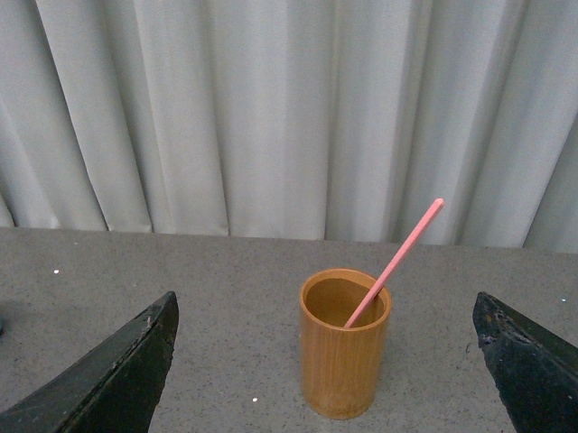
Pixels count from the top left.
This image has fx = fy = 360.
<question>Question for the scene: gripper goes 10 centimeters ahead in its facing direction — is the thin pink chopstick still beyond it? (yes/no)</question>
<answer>Yes</answer>
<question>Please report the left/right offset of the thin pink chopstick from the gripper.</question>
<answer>Right: 11.2 centimeters</answer>
